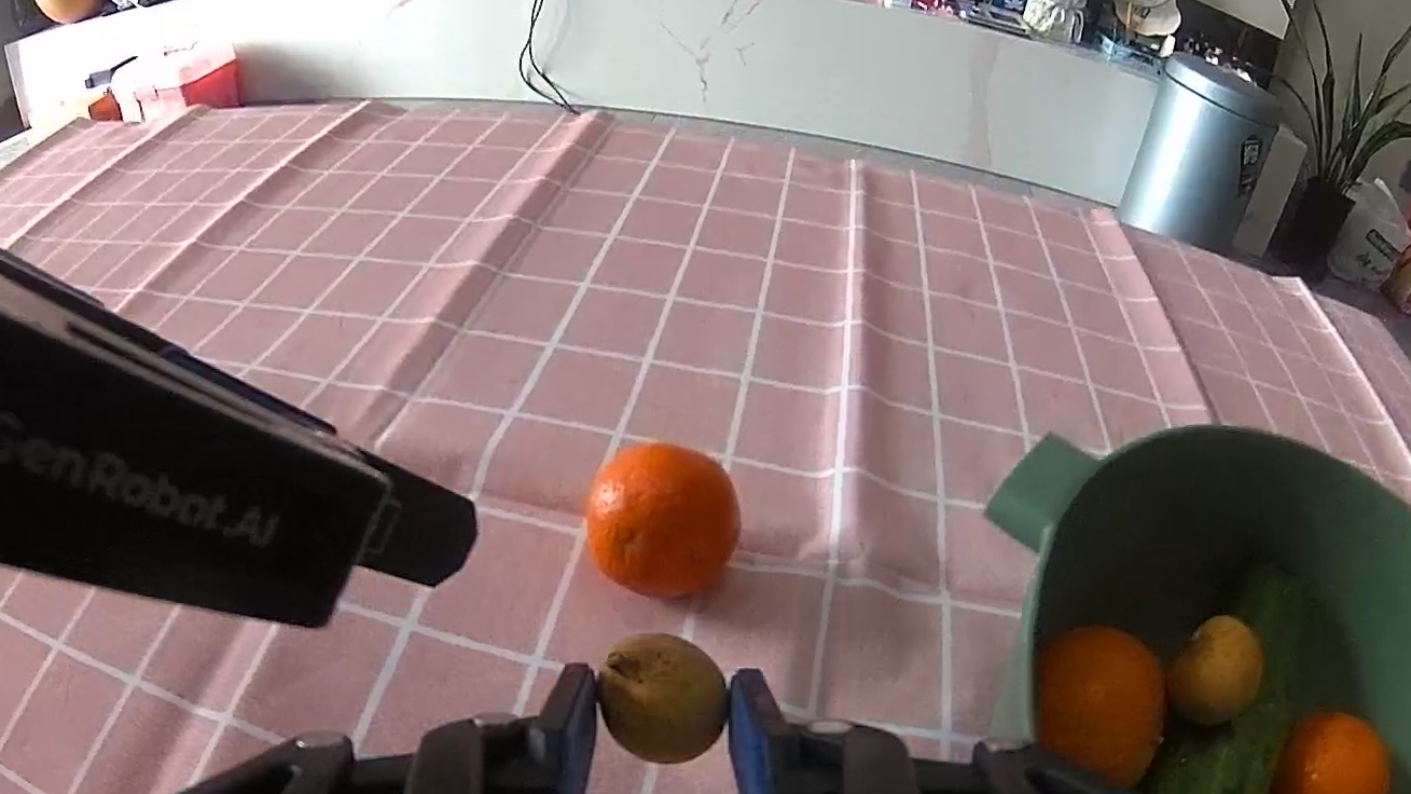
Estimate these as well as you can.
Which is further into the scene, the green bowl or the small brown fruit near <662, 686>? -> green bowl
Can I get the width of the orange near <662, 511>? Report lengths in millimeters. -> 41
